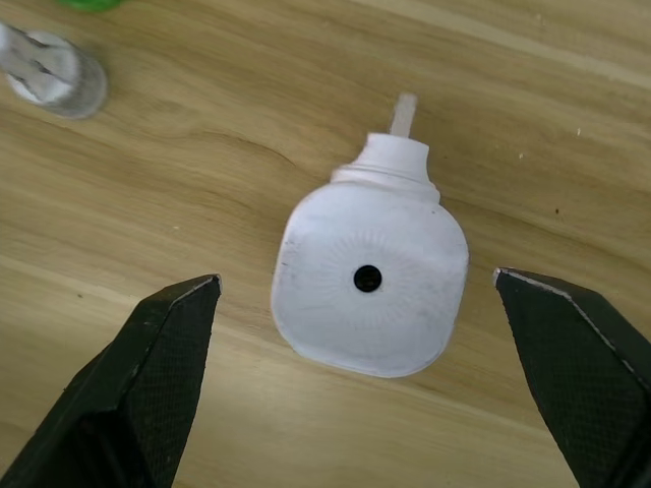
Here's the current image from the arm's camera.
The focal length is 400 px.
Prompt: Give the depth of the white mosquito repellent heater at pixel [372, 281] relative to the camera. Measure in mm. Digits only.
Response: 104

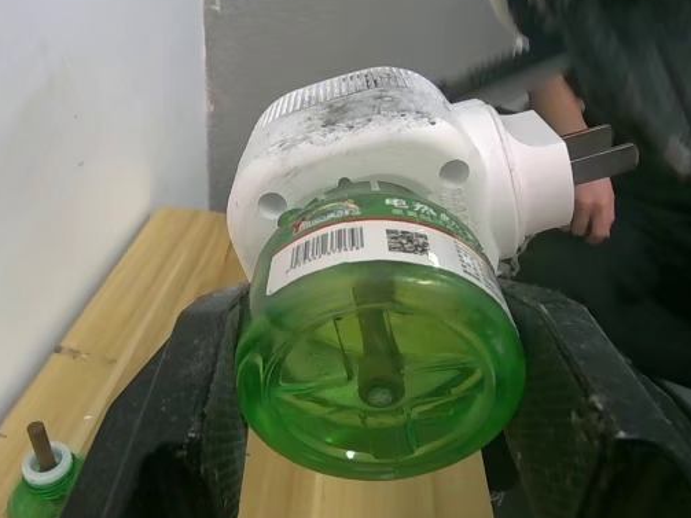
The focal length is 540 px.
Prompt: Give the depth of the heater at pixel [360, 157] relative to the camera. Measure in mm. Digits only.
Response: 97

